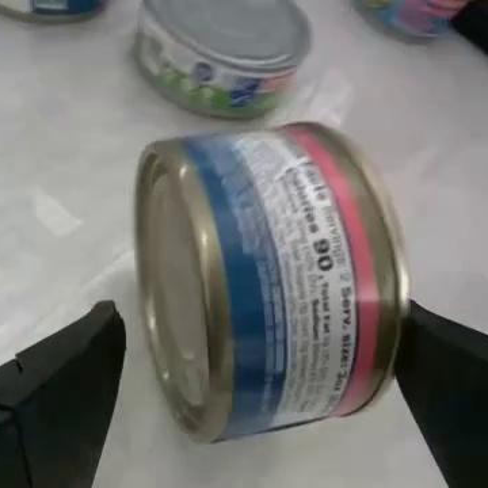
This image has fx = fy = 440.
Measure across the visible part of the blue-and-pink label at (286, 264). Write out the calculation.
Physical span ≈ 6.6 cm
Edges: (268, 132), (309, 420)
Span in pixels = √((309 - 268)² + (420 - 132)²) = 291 px
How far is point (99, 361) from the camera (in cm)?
8.7
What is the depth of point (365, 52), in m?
0.302
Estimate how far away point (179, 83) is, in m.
0.207
